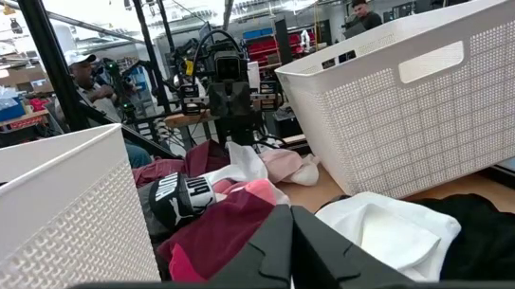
Q: from the fingertips, is the white garment at [291, 220] under 0.3 inches away
Yes or no?
A: no
